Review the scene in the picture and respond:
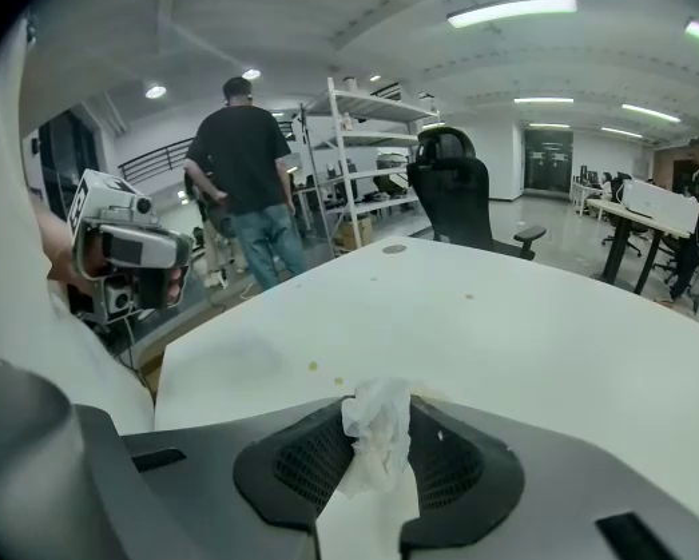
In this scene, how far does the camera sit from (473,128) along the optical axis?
434.5 cm

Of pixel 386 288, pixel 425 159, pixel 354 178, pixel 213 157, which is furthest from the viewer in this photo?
pixel 354 178

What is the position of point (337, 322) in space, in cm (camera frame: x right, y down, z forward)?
(-1.7, 5.7, 26.5)

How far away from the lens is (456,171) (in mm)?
679

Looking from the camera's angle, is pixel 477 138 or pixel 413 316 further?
pixel 477 138

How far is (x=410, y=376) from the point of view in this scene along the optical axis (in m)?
0.166

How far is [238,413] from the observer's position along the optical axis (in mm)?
168

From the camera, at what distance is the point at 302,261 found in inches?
56.80

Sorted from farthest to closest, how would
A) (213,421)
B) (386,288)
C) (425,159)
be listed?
1. (425,159)
2. (386,288)
3. (213,421)

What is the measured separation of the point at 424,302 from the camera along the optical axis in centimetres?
26.0

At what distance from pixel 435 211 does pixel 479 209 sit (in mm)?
271

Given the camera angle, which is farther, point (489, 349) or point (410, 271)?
point (410, 271)

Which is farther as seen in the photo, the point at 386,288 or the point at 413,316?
the point at 386,288

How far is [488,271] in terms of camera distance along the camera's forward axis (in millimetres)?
292

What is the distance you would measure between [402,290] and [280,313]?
199 millimetres

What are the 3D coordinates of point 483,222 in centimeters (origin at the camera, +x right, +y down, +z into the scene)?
(54.6, -25.3, 72.4)

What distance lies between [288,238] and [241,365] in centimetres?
120.4

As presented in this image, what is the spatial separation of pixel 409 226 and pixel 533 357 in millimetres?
3161

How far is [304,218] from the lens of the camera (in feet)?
11.875

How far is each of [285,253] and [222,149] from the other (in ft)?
2.438

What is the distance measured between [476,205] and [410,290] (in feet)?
2.124

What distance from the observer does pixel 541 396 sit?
10.4cm

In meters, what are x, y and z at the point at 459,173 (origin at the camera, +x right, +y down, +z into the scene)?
(0.408, -0.426, 0.673)
